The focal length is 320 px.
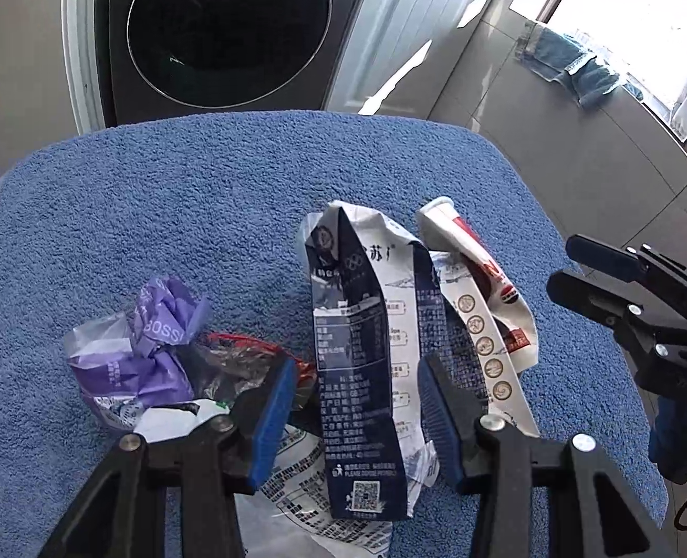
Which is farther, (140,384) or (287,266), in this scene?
(287,266)

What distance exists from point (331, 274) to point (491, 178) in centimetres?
28.4

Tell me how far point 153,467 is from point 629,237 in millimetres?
832

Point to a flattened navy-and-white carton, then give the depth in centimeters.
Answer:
(361, 370), 12.0 centimeters

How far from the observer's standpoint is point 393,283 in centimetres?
14.6

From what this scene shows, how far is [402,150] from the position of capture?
0.303 m

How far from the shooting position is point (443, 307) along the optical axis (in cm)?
15.2

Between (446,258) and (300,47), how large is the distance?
0.729 m

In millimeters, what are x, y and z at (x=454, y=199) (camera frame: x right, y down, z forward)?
(104, -75, 286)

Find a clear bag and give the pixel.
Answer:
[236,359]

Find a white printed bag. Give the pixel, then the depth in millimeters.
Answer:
[320, 538], 97 millimeters

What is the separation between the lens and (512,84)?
0.696 meters

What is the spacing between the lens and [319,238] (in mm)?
145

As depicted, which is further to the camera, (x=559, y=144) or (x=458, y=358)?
(x=559, y=144)

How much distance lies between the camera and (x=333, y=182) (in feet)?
0.806

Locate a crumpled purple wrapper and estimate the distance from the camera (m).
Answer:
[151, 349], 0.114 m

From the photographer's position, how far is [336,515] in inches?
4.07

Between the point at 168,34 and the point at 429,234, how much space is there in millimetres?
734

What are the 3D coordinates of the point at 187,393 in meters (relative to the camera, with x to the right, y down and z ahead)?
(-0.062, 0.046, 0.112)

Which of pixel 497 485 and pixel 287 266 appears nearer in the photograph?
pixel 497 485

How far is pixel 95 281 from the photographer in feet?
0.514
